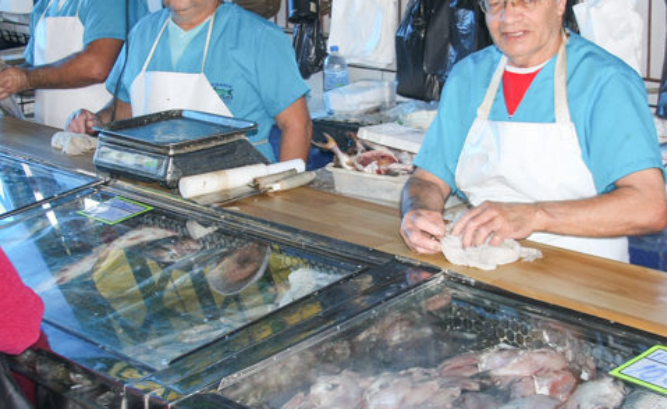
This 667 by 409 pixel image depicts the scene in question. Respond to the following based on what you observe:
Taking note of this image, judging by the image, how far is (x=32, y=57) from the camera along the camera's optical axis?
499 cm

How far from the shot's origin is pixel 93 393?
2.01 metres

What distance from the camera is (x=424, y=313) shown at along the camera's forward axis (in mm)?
2221

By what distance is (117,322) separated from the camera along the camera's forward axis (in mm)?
2316

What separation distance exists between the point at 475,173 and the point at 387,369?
952 mm

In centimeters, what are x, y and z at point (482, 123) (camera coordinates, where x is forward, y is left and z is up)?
(286, -42, 23)

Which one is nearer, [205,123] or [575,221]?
[575,221]

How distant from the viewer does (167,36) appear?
3.94 metres

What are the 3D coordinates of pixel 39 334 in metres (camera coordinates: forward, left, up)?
(2.21, 0.64, -0.28)

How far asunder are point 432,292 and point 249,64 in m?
1.78

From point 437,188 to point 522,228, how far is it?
54 centimetres

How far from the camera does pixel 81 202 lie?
314 cm

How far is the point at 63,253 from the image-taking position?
2.75 metres

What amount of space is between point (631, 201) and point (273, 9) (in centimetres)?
372

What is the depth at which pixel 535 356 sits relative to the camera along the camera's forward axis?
207cm

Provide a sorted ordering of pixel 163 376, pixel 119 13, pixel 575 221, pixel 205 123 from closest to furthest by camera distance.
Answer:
pixel 163 376
pixel 575 221
pixel 205 123
pixel 119 13

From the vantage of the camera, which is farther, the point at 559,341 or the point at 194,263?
the point at 194,263

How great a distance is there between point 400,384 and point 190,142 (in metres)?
1.32

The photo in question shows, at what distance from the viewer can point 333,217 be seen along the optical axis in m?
2.89

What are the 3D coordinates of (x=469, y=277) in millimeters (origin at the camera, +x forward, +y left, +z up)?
(2316, -312, -167)

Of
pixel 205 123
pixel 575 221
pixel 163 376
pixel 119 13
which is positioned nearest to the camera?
pixel 163 376

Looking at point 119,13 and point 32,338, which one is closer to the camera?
point 32,338

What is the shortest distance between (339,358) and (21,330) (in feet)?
2.20
